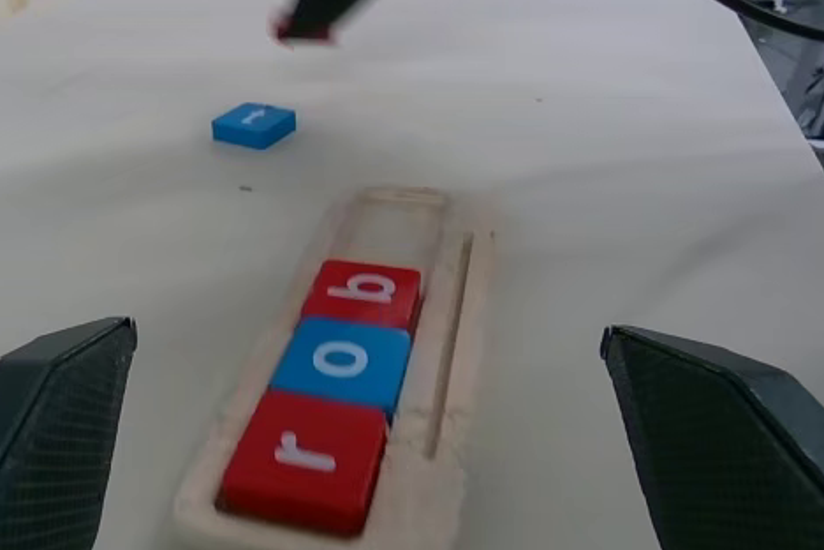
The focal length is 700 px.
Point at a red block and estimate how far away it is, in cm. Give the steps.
Pixel: (305, 462)
Endpoints: (237, 448), (375, 475)
Apparent span = √((375 − 237)² + (475 − 448)²) = 141 px
True span ≈ 3.2 cm
Distance from the camera = focal length × true span ÷ apparent span = 700 × 3.2 ÷ 141 = 15.9 cm
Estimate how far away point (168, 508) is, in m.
0.17
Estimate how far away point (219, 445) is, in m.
0.17
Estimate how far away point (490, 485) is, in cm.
17.4
